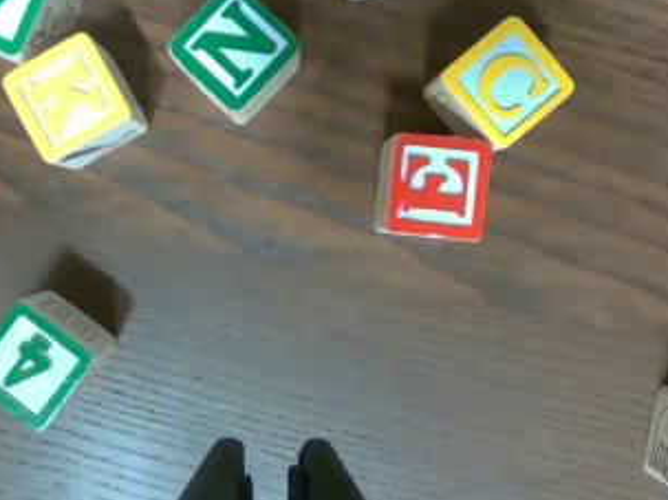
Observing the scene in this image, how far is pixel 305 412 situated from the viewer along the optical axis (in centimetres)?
24.7

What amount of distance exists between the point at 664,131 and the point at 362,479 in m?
0.156

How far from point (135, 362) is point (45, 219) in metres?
0.058

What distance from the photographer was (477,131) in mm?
223

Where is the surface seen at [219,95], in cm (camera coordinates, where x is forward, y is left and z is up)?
(21.0, 3.4, 4.6)

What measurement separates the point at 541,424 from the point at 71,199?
177 millimetres

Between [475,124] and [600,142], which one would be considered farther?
[600,142]

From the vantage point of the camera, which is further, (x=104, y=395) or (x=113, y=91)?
(x=104, y=395)

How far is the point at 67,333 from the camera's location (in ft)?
0.693

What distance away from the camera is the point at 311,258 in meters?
0.244

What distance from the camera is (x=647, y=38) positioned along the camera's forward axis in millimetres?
249

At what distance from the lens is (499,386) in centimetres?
25.1

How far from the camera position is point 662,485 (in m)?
0.256

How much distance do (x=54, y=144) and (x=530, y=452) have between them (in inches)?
7.33

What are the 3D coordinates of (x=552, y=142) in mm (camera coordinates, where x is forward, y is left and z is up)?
(249, -73, 37)

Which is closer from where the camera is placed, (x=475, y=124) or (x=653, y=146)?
(x=475, y=124)

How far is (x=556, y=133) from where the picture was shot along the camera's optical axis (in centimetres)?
24.9

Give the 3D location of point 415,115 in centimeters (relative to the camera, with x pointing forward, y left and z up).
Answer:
(24.5, -2.7, 4.6)

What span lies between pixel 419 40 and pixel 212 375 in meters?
0.134

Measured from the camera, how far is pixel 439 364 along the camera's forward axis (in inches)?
9.81

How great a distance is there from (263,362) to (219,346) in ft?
0.052
